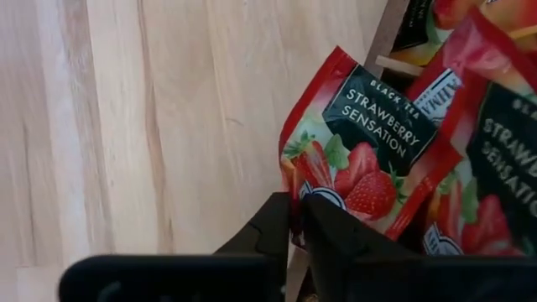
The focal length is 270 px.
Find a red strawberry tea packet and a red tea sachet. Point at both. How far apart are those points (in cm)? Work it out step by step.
Red strawberry tea packet: at (367, 156), depth ≈ 10.3 cm
Red tea sachet: at (480, 50), depth ≈ 9.0 cm
Gap across the image ≈ 4.9 cm
Depth gap = 10.3 − 9.0 = 1.3 cm
Distance = √(gap across the image² + depth gap²) = √(4.9² + 1.3²) = 5.1 cm
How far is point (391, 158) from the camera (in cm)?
10.3
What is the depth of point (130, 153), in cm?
19.1
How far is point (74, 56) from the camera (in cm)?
20.3
